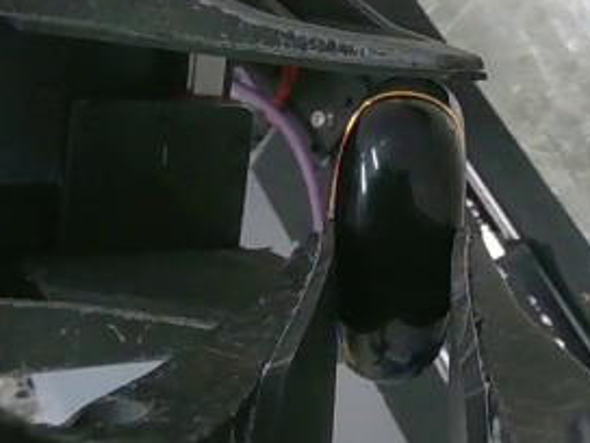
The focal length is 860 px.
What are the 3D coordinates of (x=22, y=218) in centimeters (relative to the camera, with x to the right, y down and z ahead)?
(-6.3, -0.1, 21.3)

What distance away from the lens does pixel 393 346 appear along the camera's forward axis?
150 millimetres

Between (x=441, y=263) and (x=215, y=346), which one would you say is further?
(x=441, y=263)

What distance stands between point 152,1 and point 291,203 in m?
0.38

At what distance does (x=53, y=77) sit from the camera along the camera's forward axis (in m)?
0.20

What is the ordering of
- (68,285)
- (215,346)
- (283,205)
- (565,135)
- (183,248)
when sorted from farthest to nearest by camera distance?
1. (283,205)
2. (565,135)
3. (183,248)
4. (68,285)
5. (215,346)

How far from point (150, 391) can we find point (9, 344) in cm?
11.4

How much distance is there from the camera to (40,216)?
21.5 cm

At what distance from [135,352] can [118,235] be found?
40 mm

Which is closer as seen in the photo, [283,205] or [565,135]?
[565,135]

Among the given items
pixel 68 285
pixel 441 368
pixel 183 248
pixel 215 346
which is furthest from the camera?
pixel 441 368

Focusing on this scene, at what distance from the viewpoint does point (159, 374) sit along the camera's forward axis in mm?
91

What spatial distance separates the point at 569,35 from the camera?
0.39m

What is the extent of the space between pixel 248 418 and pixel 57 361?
0.392ft

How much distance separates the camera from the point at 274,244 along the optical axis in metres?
0.56

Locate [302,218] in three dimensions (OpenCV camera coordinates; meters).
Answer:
(0.006, -0.003, 0.538)

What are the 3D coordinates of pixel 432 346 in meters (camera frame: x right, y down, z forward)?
(0.024, 0.022, 0.151)

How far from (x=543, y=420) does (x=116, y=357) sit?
0.13 metres

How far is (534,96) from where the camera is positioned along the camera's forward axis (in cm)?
40.6

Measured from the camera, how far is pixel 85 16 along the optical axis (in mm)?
170

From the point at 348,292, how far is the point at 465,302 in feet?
0.13

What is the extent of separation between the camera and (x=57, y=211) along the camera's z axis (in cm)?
21.2

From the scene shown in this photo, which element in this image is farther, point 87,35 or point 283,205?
point 283,205
